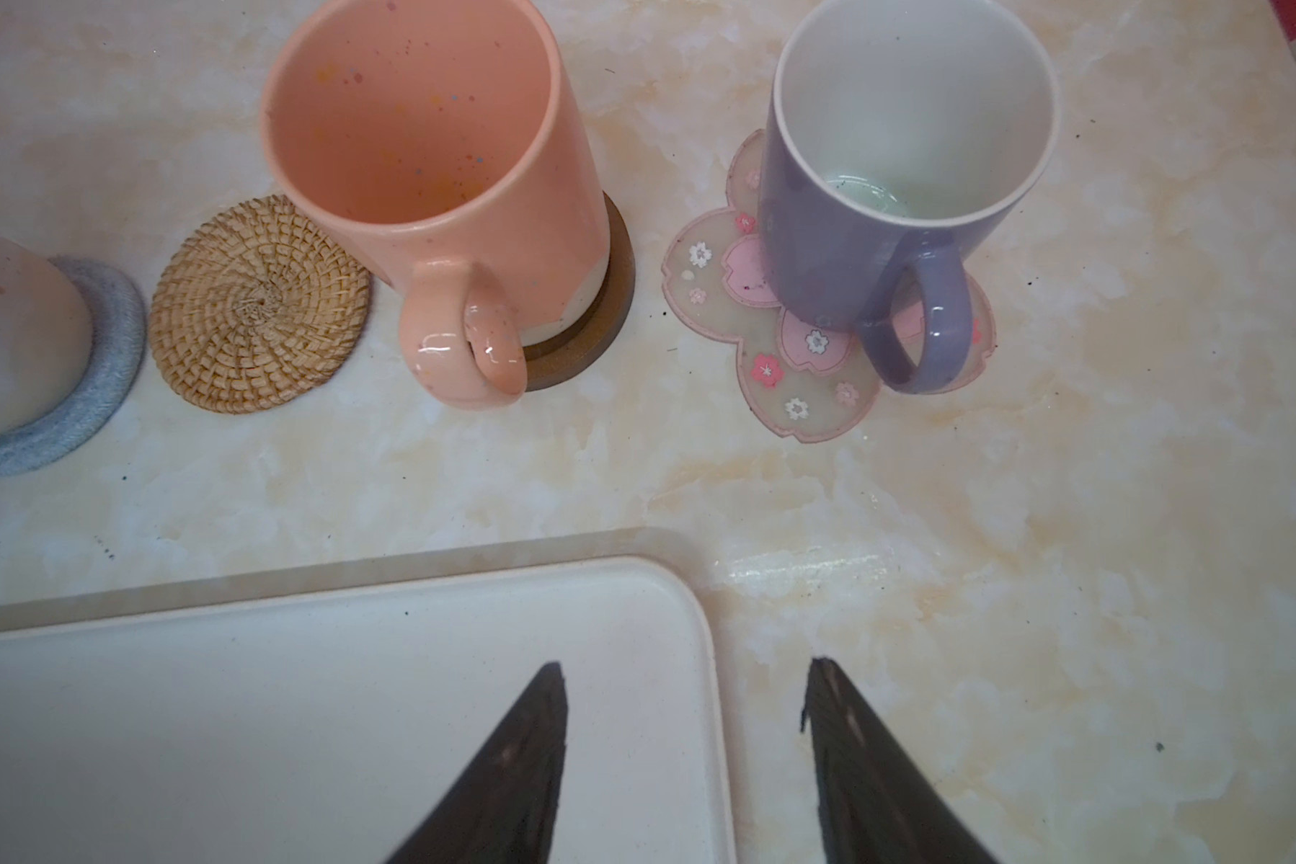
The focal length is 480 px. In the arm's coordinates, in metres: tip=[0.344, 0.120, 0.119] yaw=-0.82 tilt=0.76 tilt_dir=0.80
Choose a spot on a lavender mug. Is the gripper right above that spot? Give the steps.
Lavender mug: pixel (912, 127)
Where the gripper would land: (694, 637)
Error right in the picture ≈ 0.090 m
Error up in the picture ≈ 0.184 m
Picture right, in the arm's axes = (cos(yaw), sin(yaw)) = (cos(-0.82), sin(-0.82)) = (0.682, -0.731)
Picture up, in the arm's axes = (-sin(yaw), cos(yaw)) = (0.731, 0.682)
Move = error right * picture right + error up * picture up = 0.090 * (0.682, -0.731) + 0.184 * (0.731, 0.682) = (0.196, 0.060) m
New position = tip + move = (0.344, 0.120) + (0.196, 0.060) = (0.540, 0.180) m
Length of the move = sqrt(0.196^2 + 0.060^2) = 0.205 m
Lined up (within 0.02 m)? 0.205 >= 0.02, so no
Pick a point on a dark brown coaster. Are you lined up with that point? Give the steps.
Dark brown coaster: pixel (571, 352)
Where the gripper would land: (694, 637)
Error right in the picture ≈ -0.056 m
Error up in the picture ≈ 0.112 m
Picture right, in the arm's axes = (cos(yaw), sin(yaw)) = (cos(-0.82), sin(-0.82)) = (0.682, -0.731)
Picture up, in the arm's axes = (-sin(yaw), cos(yaw)) = (0.731, 0.682)
Move = error right * picture right + error up * picture up = -0.056 * (0.682, -0.731) + 0.112 * (0.731, 0.682) = (0.044, 0.117) m
New position = tip + move = (0.344, 0.120) + (0.044, 0.117) = (0.388, 0.237) m
Length of the move = sqrt(0.044^2 + 0.117^2) = 0.125 m
Lined up (within 0.02 m)? 0.125 >= 0.02, so no
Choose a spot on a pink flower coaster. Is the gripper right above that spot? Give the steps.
Pink flower coaster: pixel (806, 375)
Where the gripper would land: (694, 637)
Error right in the picture ≈ 0.051 m
Error up in the picture ≈ 0.104 m
Picture right, in the arm's axes = (cos(yaw), sin(yaw)) = (cos(-0.82), sin(-0.82)) = (0.682, -0.731)
Picture up, in the arm's axes = (-sin(yaw), cos(yaw)) = (0.731, 0.682)
Move = error right * picture right + error up * picture up = 0.051 * (0.682, -0.731) + 0.104 * (0.731, 0.682) = (0.111, 0.034) m
New position = tip + move = (0.344, 0.120) + (0.111, 0.034) = (0.455, 0.154) m
Length of the move = sqrt(0.111^2 + 0.034^2) = 0.116 m
Lined up (within 0.02 m)? 0.116 >= 0.02, so no
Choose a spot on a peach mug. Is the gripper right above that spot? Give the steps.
Peach mug: pixel (422, 127)
Where the gripper would land: (694, 637)
Error right in the picture ≈ -0.106 m
Error up in the picture ≈ 0.177 m
Picture right, in the arm's axes = (cos(yaw), sin(yaw)) = (cos(-0.82), sin(-0.82)) = (0.682, -0.731)
Picture up, in the arm's axes = (-sin(yaw), cos(yaw)) = (0.731, 0.682)
Move = error right * picture right + error up * picture up = -0.106 * (0.682, -0.731) + 0.177 * (0.731, 0.682) = (0.057, 0.198) m
New position = tip + move = (0.344, 0.120) + (0.057, 0.198) = (0.401, 0.318) m
Length of the move = sqrt(0.057^2 + 0.198^2) = 0.206 m
Lined up (within 0.02 m)? 0.206 >= 0.02, so no
